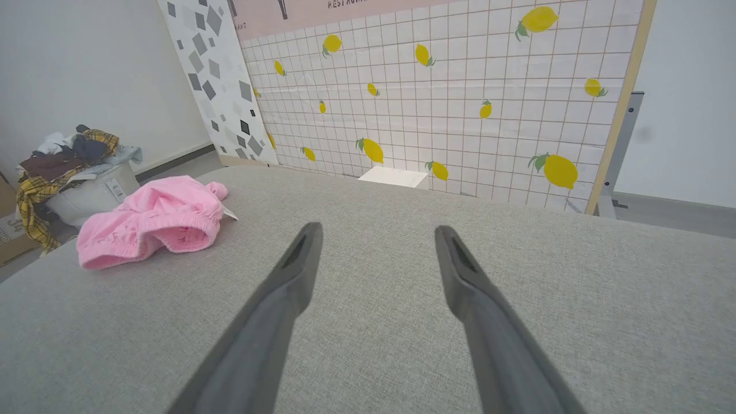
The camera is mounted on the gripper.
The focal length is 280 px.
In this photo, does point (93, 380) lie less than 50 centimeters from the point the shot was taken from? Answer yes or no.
Yes

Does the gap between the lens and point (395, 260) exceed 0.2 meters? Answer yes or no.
Yes

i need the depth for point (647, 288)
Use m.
0.227 meters

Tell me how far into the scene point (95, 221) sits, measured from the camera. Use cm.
34.6 centimeters

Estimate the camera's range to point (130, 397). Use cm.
20.5 centimeters

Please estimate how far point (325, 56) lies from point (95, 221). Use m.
0.742 meters

